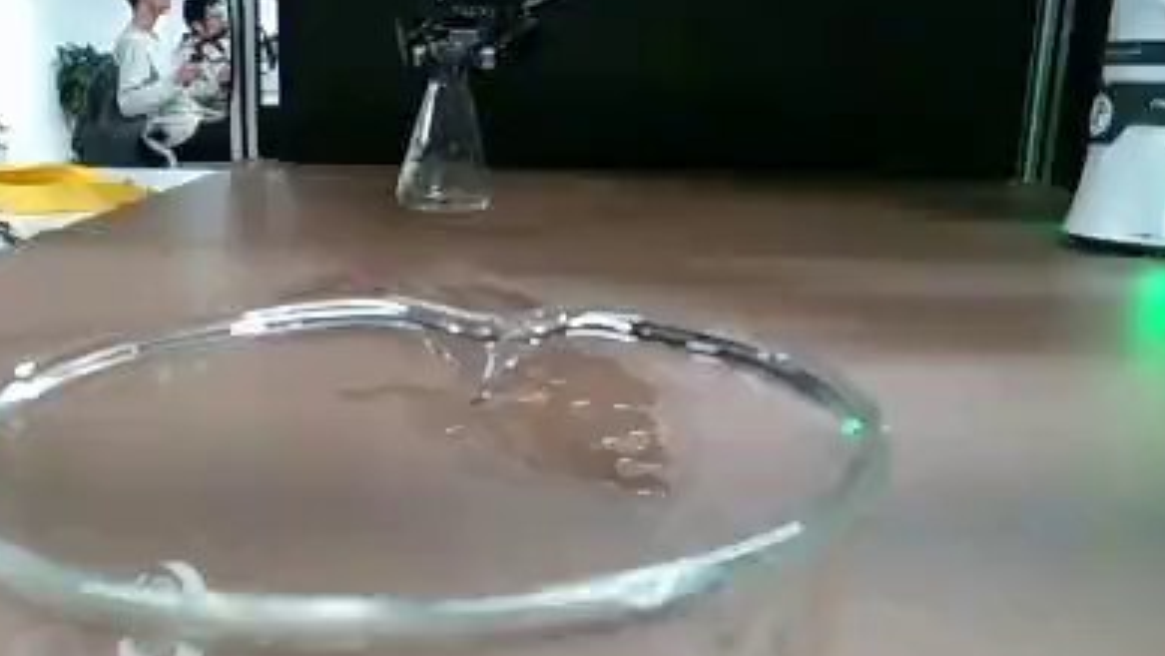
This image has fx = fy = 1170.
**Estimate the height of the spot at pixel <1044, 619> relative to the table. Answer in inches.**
0.0 inches

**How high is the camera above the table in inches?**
6.1 inches

